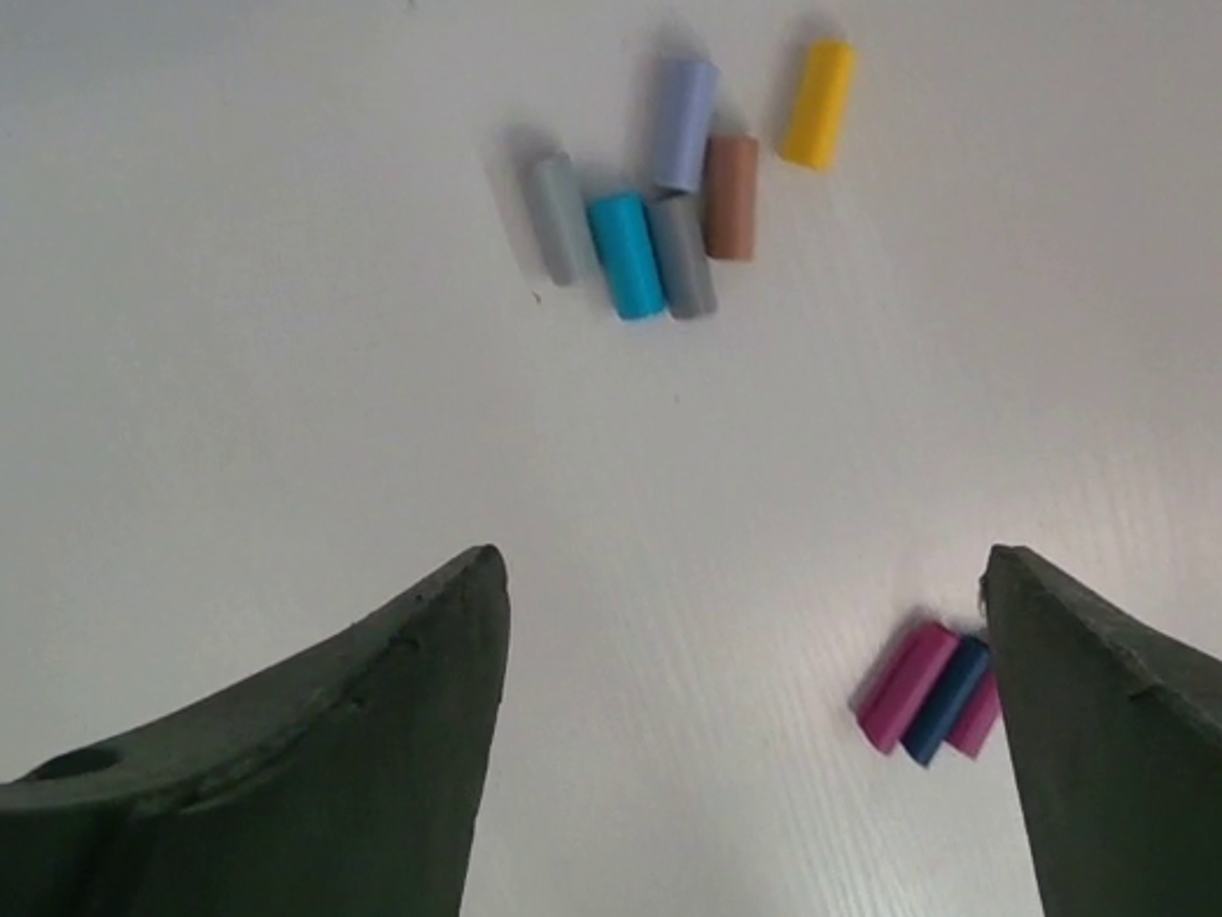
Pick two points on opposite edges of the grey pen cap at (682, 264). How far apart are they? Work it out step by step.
Physical size ≈ 3.0 cm
Edge pixels: (669, 197), (693, 316)
Size in pixels = sqrt((693 - 669)^2 + (316 - 197)^2) = 121 px
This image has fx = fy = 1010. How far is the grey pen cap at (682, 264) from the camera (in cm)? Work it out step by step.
Distance from the camera = focal length * physical size / size in pixels = 1010 * 3.0 / 121 = 25.0 cm
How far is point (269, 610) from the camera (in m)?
0.25
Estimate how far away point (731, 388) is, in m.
0.27
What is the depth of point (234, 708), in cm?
8.8
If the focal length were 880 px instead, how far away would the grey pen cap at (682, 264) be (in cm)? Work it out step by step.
Distance from the camera = focal length * physical size / size in pixels = 880 * 3.0 / 121 = 21.8 cm
